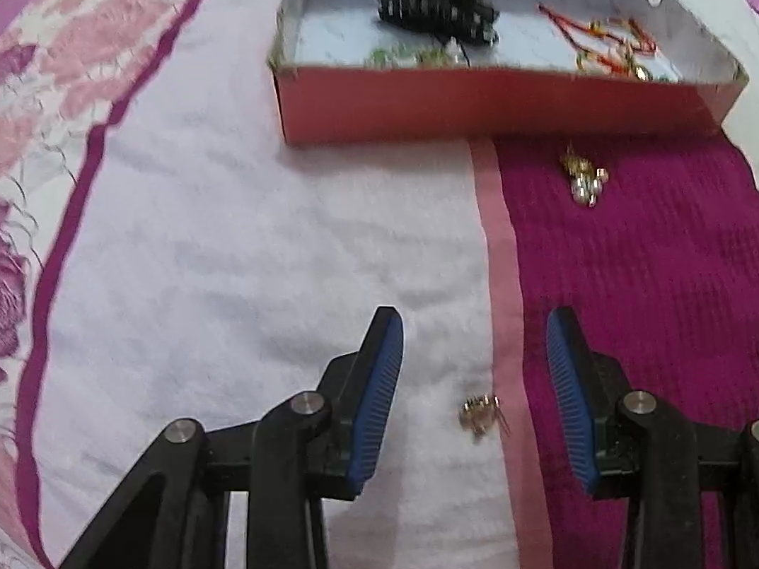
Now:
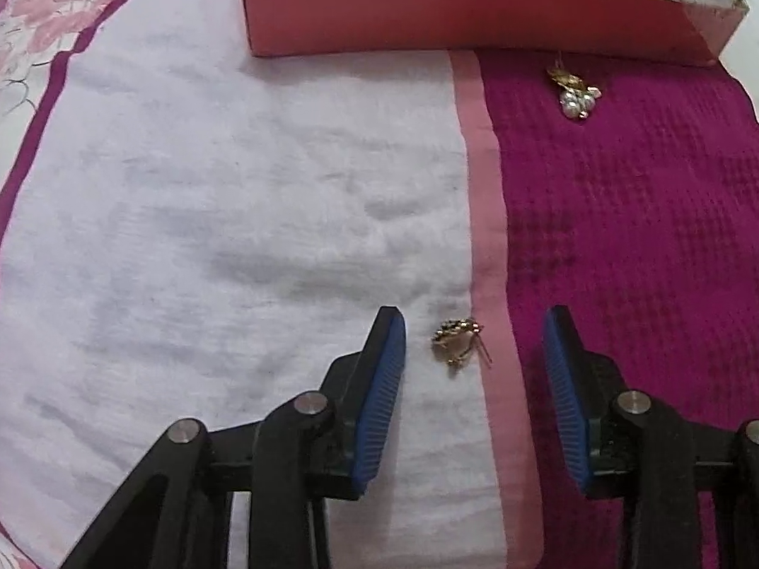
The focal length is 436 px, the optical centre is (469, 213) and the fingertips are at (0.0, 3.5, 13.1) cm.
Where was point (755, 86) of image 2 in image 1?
[756, 151]
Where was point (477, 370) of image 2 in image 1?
[498, 437]
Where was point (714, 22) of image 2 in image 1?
[715, 97]
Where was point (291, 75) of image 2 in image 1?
[324, 166]
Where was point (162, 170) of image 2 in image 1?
[208, 257]
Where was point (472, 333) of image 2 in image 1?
[494, 407]
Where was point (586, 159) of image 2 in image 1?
[594, 245]
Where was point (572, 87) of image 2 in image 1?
[582, 173]
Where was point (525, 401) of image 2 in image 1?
[539, 463]
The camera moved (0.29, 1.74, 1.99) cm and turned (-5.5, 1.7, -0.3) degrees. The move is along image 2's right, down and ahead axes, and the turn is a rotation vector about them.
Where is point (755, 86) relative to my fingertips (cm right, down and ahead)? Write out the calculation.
In image 1: (756, 151)
Lens distortion: too large to triangulate
Depth ≈ 23.5 cm
Right of the camera ≈ 19.0 cm
Down from the camera ≈ -8.5 cm
From the fingertips = (right, down, depth) - fingertips = (19.0, -8.5, 23.5) - (0.0, 3.5, 13.1) = (19.0, -12.0, 10.4) cm
Between the fingers? no
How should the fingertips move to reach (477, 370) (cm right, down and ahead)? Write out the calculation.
In image 1: (498, 437)
Lens distortion: too large to triangulate
Depth ≈ 12.3 cm
Right of the camera ≈ 0.2 cm
Down from the camera ≈ 4.6 cm
From the fingertips = (right, down, depth) - fingertips = (0.2, 4.6, 12.3) - (0.0, 3.5, 13.1) = (0.2, 1.1, -0.8) cm
Between the fingers? yes
